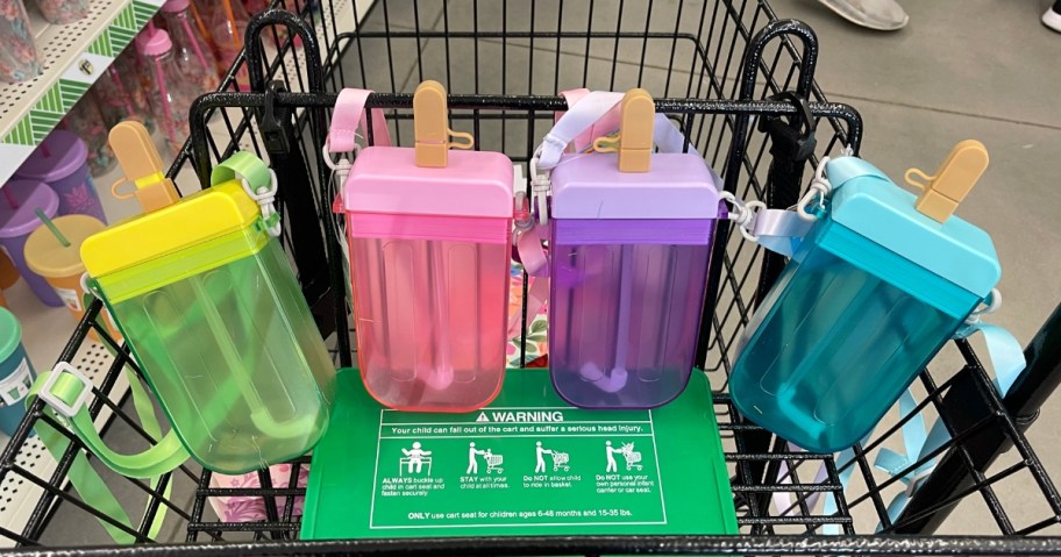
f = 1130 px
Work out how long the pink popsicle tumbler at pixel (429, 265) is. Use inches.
About 8.1 inches.
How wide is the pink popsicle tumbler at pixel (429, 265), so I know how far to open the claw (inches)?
About 3.9 inches.
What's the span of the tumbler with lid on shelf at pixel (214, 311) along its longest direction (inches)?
About 8.9 inches.
